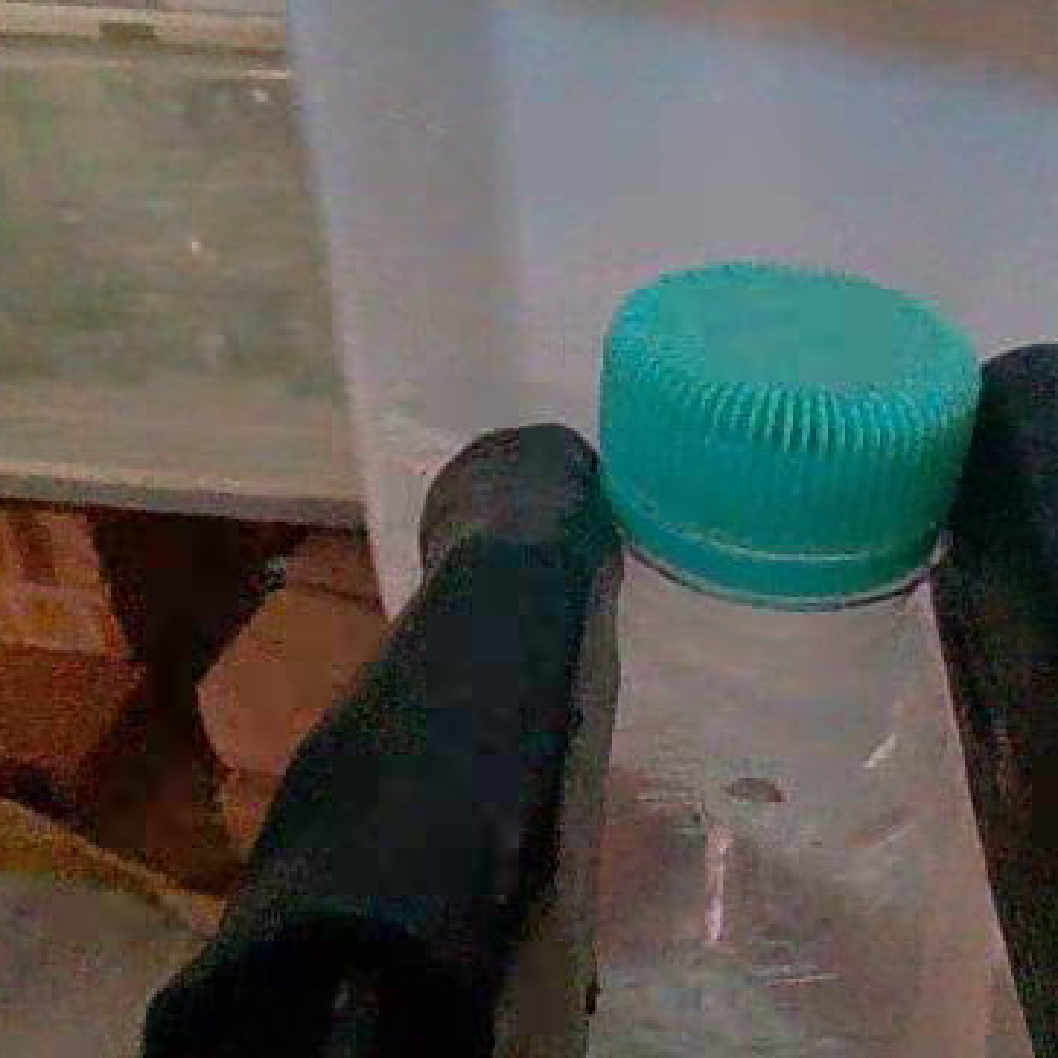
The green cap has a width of 2.8 centimetres.
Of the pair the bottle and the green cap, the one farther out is the bottle.
